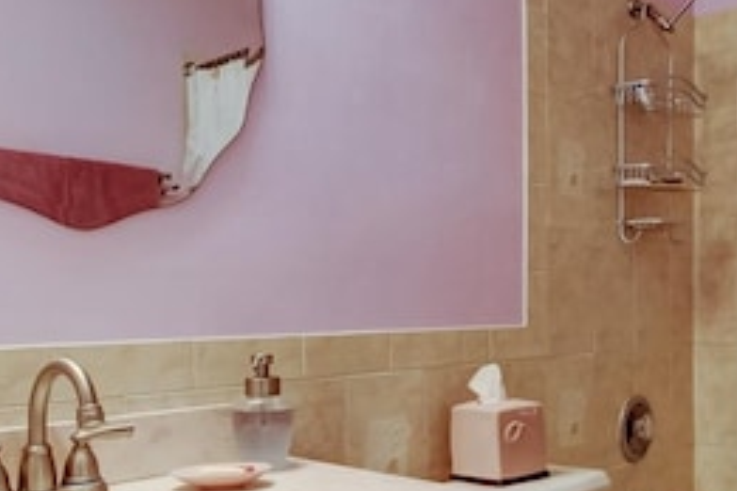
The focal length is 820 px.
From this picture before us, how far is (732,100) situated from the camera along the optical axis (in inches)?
86.8

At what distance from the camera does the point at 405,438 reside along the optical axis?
1.48 meters

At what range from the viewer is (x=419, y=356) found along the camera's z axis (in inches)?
60.3

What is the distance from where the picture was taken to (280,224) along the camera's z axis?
1361mm

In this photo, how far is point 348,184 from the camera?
146cm

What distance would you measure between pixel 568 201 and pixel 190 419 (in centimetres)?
104

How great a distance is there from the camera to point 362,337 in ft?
4.75

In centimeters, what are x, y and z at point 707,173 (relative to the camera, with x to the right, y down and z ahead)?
(99, -21, 225)

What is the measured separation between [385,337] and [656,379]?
99 centimetres

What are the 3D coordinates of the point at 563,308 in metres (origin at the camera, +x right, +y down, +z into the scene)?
(0.46, 0.15, 1.84)

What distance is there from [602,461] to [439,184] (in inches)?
32.6

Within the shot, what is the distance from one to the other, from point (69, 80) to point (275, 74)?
31cm

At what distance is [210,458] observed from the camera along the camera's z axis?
121cm

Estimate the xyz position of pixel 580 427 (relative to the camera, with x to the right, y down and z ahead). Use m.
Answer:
(0.50, 0.43, 1.85)

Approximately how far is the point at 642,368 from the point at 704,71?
2.96ft

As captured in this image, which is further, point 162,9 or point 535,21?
point 535,21

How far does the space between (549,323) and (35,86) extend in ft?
3.66

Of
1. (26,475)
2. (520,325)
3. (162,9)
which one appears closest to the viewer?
(26,475)

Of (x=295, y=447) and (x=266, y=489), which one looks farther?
(x=295, y=447)

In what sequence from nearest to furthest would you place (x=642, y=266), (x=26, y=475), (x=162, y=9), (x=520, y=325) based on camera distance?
(x=26, y=475) < (x=162, y=9) < (x=520, y=325) < (x=642, y=266)

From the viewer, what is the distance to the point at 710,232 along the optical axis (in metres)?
2.23

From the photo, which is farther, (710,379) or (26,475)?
(710,379)

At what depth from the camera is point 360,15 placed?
149cm
